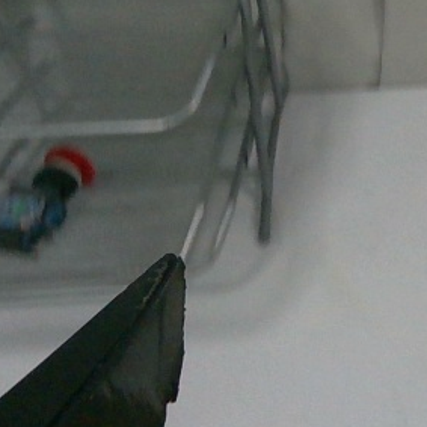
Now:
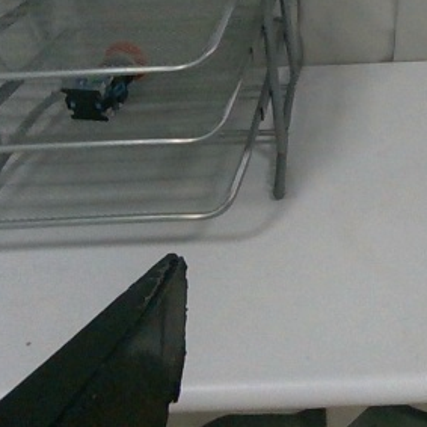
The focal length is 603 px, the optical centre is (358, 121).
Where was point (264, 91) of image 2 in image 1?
[248, 131]
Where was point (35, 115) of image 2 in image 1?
[13, 159]
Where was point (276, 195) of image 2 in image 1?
[262, 241]
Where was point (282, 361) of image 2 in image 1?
out of view
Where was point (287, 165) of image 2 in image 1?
[272, 206]
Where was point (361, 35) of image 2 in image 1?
[346, 63]
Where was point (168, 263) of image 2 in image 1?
on the gripper
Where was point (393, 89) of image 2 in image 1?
[379, 120]
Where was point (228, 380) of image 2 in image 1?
out of view
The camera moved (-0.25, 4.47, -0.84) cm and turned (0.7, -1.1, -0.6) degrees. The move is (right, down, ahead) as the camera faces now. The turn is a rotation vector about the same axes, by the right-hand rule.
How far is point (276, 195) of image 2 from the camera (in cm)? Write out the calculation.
In image 1: (262, 241)
Lens distortion: small
Without the rotation = (262, 241) rotated by (-0.7, 1.1, 0.6) degrees = (272, 247)
Parallax in y = 247 − 195 = 52 px
Pixels from centre = 247 − 121 = 126 px
Depth = (focal length × move down − pixels from centre × move ahead) / parallax = (603 × 4.47 − 126 × (-0.84)) / 52 = (2695.41 − (-105.84)) / 52 = 2801.25 / 52 = 53.9 cm
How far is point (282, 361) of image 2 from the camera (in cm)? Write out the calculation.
In image 1: out of view, so can't triangulate
Depth ≈ 39.4 cm
